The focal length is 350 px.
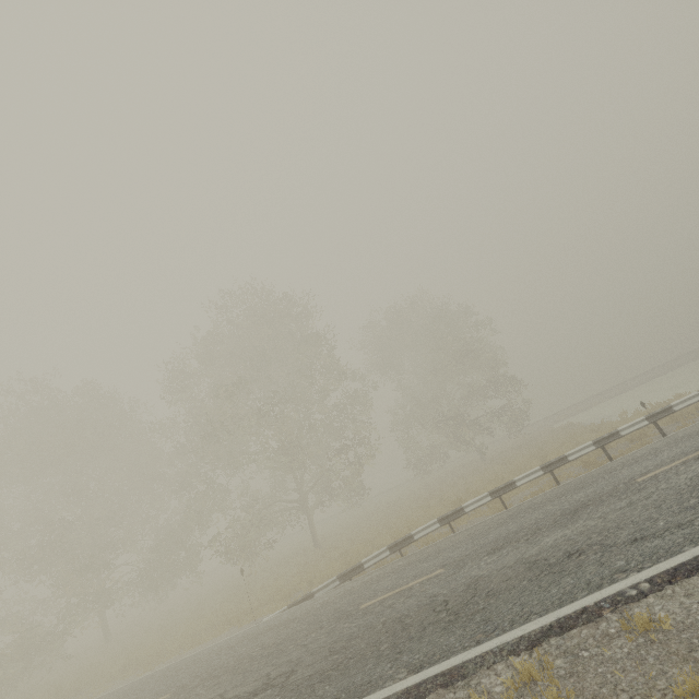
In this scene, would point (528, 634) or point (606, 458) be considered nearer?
point (528, 634)

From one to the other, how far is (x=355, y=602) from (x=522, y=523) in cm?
485

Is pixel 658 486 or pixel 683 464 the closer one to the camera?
pixel 658 486

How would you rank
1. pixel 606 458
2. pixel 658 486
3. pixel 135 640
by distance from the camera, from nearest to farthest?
pixel 658 486 < pixel 606 458 < pixel 135 640

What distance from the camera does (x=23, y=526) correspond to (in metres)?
22.8

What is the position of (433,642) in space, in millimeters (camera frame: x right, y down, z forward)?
(1365, 4792, 5711)

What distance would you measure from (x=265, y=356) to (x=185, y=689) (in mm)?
15754

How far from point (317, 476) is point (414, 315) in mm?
16843

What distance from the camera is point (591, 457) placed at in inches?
560

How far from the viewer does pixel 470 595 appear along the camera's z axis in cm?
663

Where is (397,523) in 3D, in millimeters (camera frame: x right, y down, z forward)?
(2451, 8987, 18031)

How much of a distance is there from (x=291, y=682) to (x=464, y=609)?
3.51m

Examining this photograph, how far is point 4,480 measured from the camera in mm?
23328

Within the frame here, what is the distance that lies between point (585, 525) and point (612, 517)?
525mm

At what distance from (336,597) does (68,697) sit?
46.2ft

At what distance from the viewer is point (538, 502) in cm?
1062

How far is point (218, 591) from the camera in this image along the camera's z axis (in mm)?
24188

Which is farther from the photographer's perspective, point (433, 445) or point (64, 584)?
point (433, 445)

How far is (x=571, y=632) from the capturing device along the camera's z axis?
15.5 ft

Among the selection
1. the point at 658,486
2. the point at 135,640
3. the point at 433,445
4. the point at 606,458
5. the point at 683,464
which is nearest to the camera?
the point at 658,486

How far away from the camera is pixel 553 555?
22.0ft
